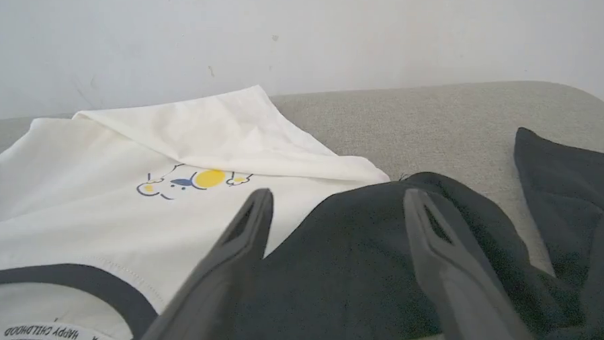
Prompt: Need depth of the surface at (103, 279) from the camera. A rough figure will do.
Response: 8 inches.

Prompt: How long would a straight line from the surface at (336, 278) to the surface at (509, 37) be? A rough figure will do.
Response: 20 inches.

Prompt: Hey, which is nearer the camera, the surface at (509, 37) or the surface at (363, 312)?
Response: The surface at (363, 312).

